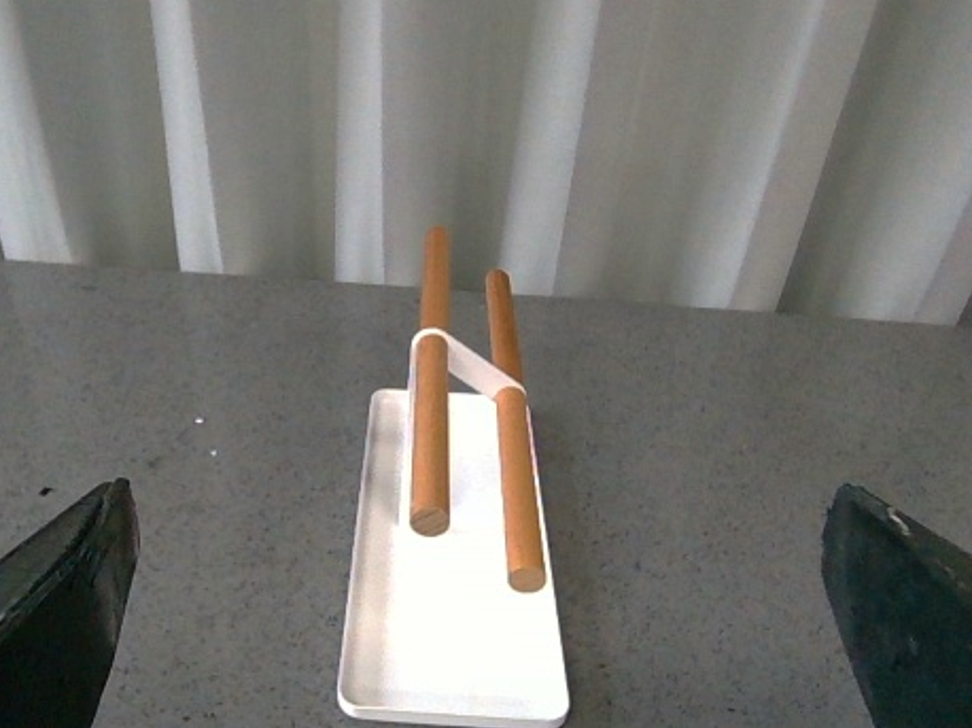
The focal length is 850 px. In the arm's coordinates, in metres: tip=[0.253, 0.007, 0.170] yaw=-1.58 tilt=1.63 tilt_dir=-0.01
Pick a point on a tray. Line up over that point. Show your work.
Tray: pixel (448, 646)
Going straight down, the gripper lands: below the image
Offset right in the image ≈ 0.026 m
Offset up in the image ≈ 0.221 m
Image right, in the arm's axes = (cos(yaw), sin(yaw)) = (cos(-1.58), sin(-1.58)) = (-0.009, -1.000)
Image up, in the arm's axes = (-sin(yaw), cos(yaw)) = (1.000, -0.009)
Move = offset right × image right + offset up × image up = 0.026 × (-0.009, -1.000) + 0.221 × (1.000, -0.009) = (0.221, -0.028) m
Goal = tip + move = (0.253, 0.007) + (0.221, -0.028) = (0.474, -0.021) m
Length of the move = √(0.221² + (-0.028)²) = 0.223 m
Lined up before moving (within 0.02 m)? 0.223 ≥ 0.02, so no
